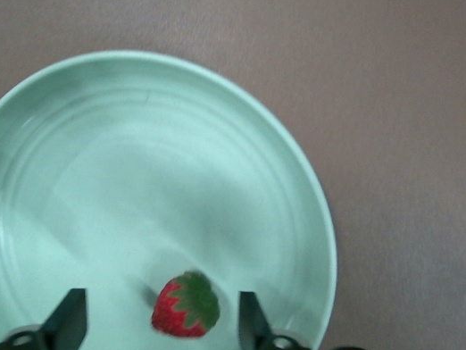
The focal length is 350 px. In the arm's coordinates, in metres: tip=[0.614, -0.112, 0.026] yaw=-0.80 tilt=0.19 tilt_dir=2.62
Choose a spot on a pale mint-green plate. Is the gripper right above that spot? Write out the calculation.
Pale mint-green plate: pixel (126, 170)
Spot straight below the gripper: (164, 312)
Gap right in the picture ≈ -0.023 m
Gap up in the picture ≈ 0.068 m
Picture right, in the arm's axes = (cos(yaw), sin(yaw)) = (cos(-0.80), sin(-0.80)) = (0.697, -0.717)
Picture up, in the arm's axes = (-sin(yaw), cos(yaw)) = (0.717, 0.697)
Move = gap right × picture right + gap up × picture up = -0.023 × (0.697, -0.717) + 0.068 × (0.717, 0.697) = (0.033, 0.064) m
New position = tip + move = (0.614, -0.112) + (0.033, 0.064) = (0.647, -0.048) m
Distance to move = √(0.033² + 0.064²) = 0.072 m
Lined up (within 0.02 m)? 0.072 ≥ 0.02, so no
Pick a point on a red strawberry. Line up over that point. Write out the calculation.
Red strawberry: pixel (186, 310)
Spot straight below the gripper: (164, 312)
Gap right in the picture ≈ 0.011 m
Gap up in the picture ≈ 0.002 m
Picture right, in the arm's axes = (cos(yaw), sin(yaw)) = (cos(-0.80), sin(-0.80)) = (0.697, -0.717)
Picture up, in the arm's axes = (-sin(yaw), cos(yaw)) = (0.717, 0.697)
Move = gap right × picture right + gap up × picture up = 0.011 × (0.697, -0.717) + 0.002 × (0.717, 0.697) = (0.009, -0.006) m
New position = tip + move = (0.614, -0.112) + (0.009, -0.006) = (0.623, -0.118) m
Distance to move = √(0.009² + (-0.006)²) = 0.011 m
Lined up already (within 0.02 m)? 0.011 < 0.02, so yes
